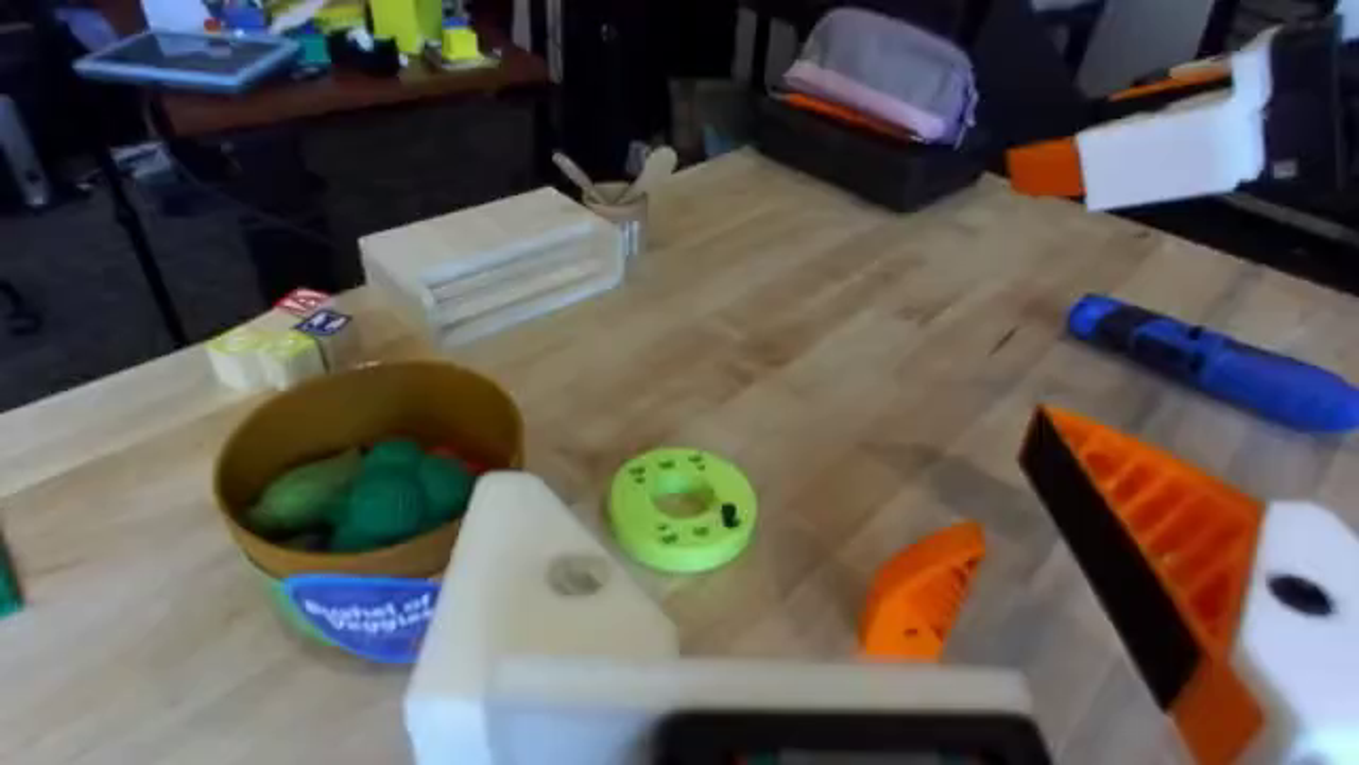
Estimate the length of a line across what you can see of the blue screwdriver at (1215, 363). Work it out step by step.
Actual span ~ 4.9 cm
Edges: (1205, 395), (1226, 334)
Apparent span = sqrt((1226 - 1205)**2 + (395 - 334)**2) = 65 px
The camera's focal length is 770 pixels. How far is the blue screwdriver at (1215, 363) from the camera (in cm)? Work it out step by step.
Depth = focal length * actual span / apparent span = 770 * 4.9 / 65 = 58.0 cm
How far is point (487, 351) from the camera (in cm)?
60.3
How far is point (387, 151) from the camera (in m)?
2.796
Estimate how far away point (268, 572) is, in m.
0.332
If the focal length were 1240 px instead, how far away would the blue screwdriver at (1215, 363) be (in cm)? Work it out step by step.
Depth = focal length * actual span / apparent span = 1240 * 4.9 / 65 = 93.5 cm
